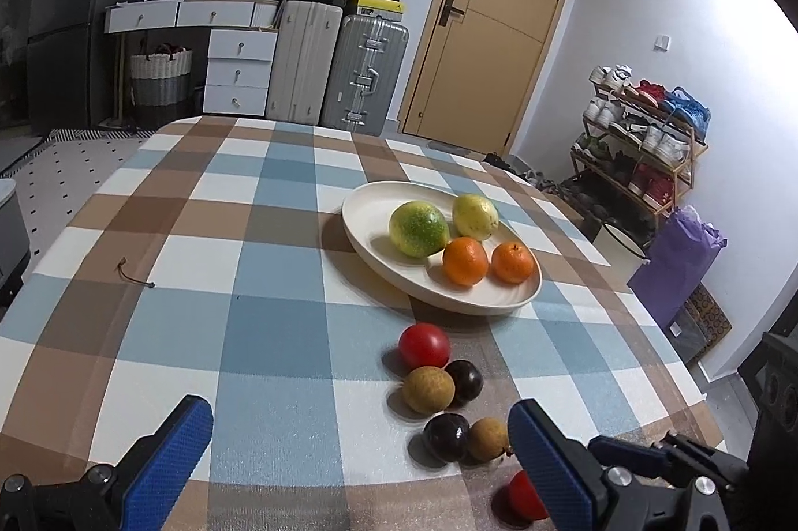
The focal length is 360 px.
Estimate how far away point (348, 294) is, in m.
0.261
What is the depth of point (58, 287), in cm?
19.0
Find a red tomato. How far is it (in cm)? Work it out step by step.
Location: (425, 346)
Opposite edges: (397, 347), (450, 343)
Size in pixels = √((450 − 397)² + (347 − 343)²) = 53 px
Real size ≈ 3.3 cm
Depth = focal length × real size ÷ size in pixels = 360 × 3.3 ÷ 53 = 22.4 cm
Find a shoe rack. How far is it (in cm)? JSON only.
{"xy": [641, 149], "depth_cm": 111.1}
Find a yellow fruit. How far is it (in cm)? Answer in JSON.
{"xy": [475, 216], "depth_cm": 33.8}
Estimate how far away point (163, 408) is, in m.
0.159
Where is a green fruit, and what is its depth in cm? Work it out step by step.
Location: (419, 229)
Opposite edges: (391, 242), (444, 216)
Size in pixels = √((444 − 391)² + (242 − 216)²) = 59 px
Real size ≈ 4.9 cm
Depth = focal length × real size ÷ size in pixels = 360 × 4.9 ÷ 59 = 29.9 cm
